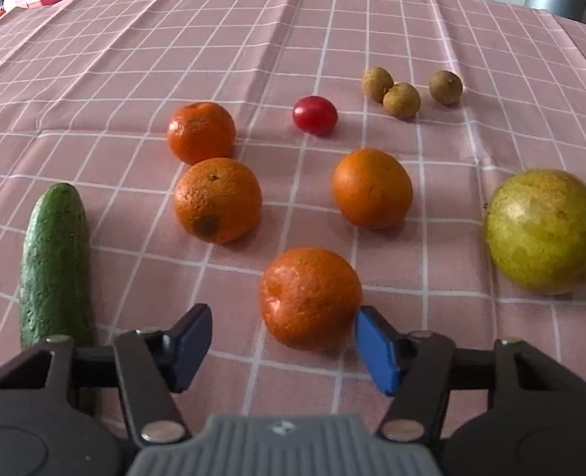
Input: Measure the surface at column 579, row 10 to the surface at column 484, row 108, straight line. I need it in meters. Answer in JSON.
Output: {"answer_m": 1.421}
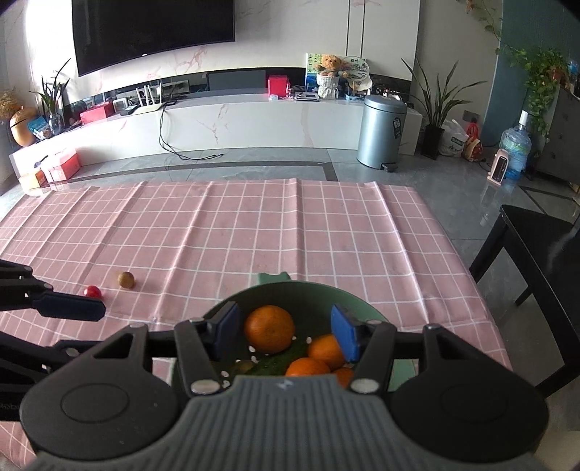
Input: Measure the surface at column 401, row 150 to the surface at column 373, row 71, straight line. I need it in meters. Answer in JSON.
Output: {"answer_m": 0.592}
